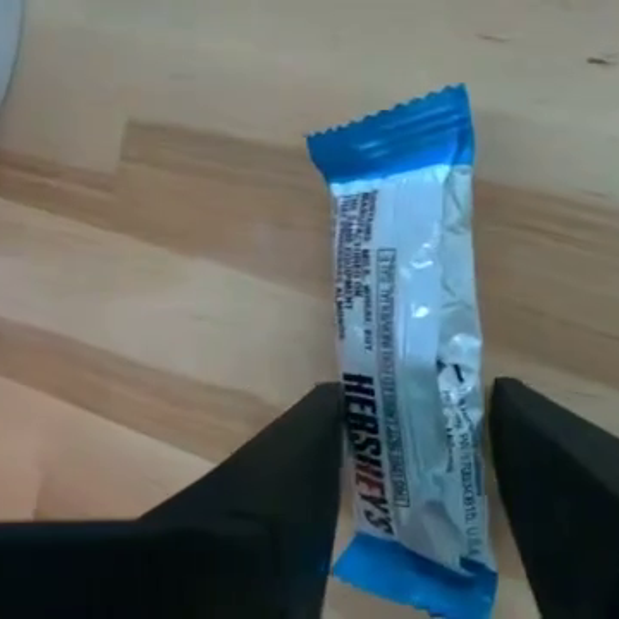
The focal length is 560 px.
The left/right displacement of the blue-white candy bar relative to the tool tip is 0.6 cm left.
